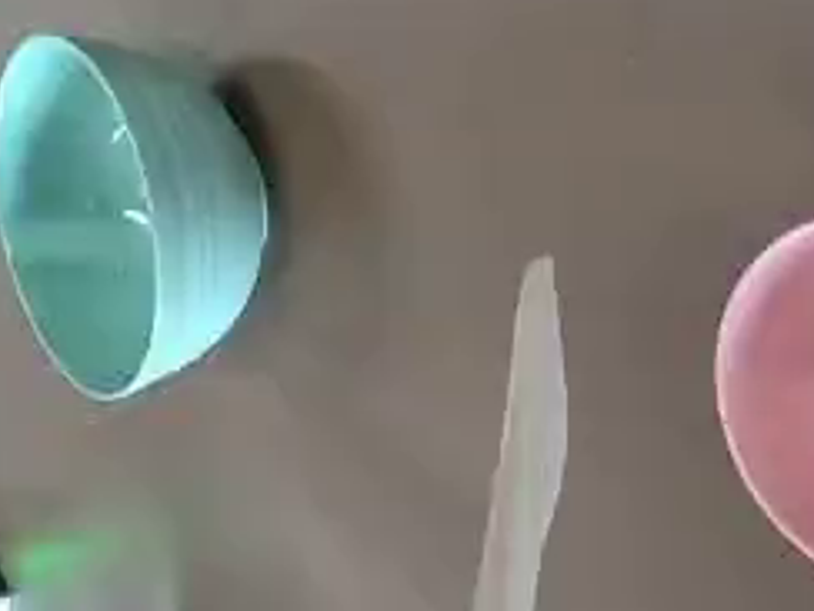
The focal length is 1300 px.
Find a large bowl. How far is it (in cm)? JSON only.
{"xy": [118, 242], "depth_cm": 78.0}
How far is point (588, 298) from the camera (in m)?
0.56
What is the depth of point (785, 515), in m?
0.43
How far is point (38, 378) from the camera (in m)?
1.03
